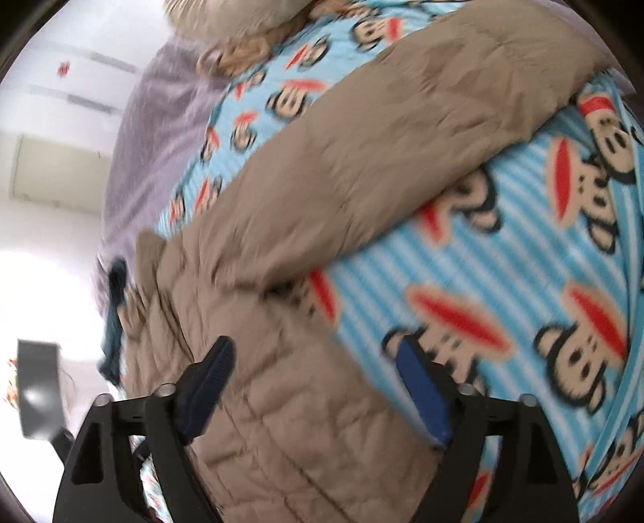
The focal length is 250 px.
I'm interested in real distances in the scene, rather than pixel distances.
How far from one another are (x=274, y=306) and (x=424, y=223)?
128mm

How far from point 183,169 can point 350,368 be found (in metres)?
0.512

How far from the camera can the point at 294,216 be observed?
0.177 m

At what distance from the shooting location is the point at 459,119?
0.126m

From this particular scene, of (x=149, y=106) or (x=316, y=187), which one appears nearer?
(x=316, y=187)

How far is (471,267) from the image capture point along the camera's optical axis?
0.132 m

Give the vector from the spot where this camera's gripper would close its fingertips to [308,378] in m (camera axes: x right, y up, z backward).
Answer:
(-0.005, -0.034, -0.027)

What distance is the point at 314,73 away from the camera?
225mm

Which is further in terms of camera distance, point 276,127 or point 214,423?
point 276,127

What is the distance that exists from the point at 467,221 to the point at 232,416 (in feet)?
0.828

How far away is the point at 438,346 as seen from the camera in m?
0.138

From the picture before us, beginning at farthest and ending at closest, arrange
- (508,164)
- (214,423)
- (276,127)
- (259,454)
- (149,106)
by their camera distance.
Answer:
(149,106)
(276,127)
(214,423)
(259,454)
(508,164)

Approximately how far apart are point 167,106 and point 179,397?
740mm

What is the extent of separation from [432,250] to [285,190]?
4.61 inches

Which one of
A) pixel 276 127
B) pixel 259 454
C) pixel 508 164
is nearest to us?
pixel 508 164

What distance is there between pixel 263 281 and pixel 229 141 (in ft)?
0.910

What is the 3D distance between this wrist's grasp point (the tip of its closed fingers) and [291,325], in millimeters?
55

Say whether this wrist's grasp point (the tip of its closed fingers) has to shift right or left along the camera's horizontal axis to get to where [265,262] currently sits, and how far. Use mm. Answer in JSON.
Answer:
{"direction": "left", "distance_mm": 40}

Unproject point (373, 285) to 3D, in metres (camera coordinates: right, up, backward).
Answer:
(0.040, -0.008, -0.169)

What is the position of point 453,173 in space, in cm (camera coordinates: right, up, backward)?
(8.6, 6.3, -12.8)

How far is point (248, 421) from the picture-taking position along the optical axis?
7.21 inches

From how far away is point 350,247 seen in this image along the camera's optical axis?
0.162 metres

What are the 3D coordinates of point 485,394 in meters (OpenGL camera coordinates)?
(0.106, -0.075, -0.113)

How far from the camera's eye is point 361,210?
6.16 inches

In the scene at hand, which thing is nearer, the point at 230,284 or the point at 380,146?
the point at 380,146

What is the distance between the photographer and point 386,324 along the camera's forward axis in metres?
0.161

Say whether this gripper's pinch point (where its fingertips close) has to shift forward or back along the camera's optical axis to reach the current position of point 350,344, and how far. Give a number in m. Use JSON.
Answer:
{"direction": "forward", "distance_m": 0.045}
